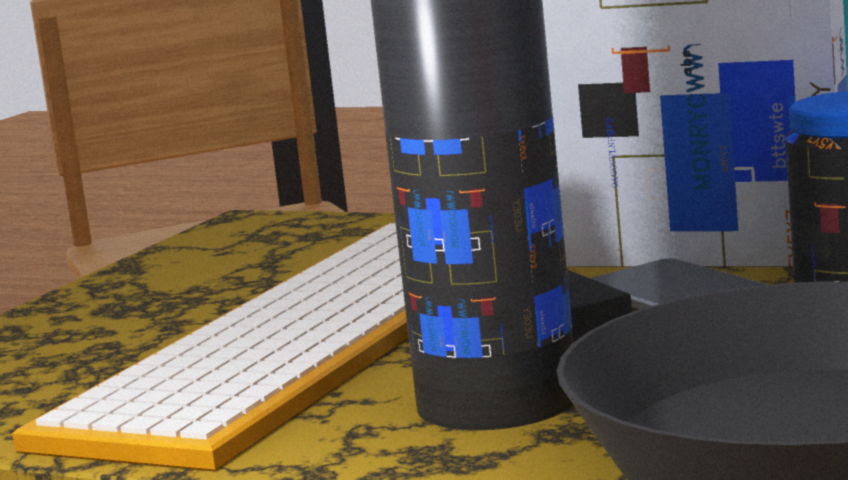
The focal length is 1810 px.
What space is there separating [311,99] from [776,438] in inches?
82.95

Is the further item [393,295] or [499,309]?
[393,295]

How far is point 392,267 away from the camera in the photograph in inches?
47.75

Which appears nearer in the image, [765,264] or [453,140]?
[453,140]

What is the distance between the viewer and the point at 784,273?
1.161 m

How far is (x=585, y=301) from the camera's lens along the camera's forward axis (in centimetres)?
107.0

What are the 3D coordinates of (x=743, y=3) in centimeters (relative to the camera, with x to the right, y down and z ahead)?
(20.1, -14.9, 113.8)

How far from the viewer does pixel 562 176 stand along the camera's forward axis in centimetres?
121.3

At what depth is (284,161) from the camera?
3908mm

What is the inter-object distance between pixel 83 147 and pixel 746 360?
1992mm

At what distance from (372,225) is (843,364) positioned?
0.524 metres

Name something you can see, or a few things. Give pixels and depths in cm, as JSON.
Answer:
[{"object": "keyboard", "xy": [238, 369], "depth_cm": 103.0}]

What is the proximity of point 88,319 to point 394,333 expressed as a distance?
0.253 m

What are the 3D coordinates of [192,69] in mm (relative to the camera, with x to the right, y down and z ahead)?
(-366, -269, 2853)

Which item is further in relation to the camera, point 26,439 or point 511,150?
point 26,439

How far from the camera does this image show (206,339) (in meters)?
1.097

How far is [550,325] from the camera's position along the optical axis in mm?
939

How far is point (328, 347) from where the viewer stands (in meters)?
1.053
